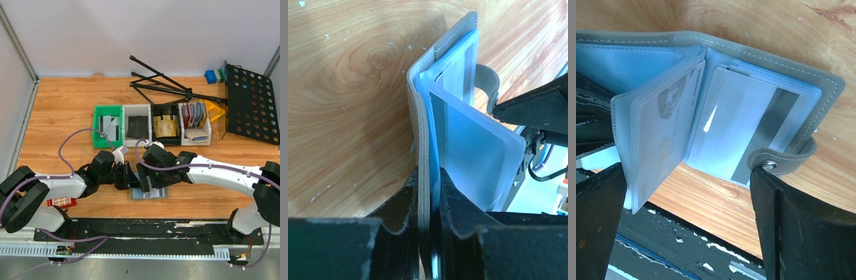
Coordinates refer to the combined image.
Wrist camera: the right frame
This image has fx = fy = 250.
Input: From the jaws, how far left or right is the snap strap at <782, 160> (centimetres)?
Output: Right: 5.2cm.
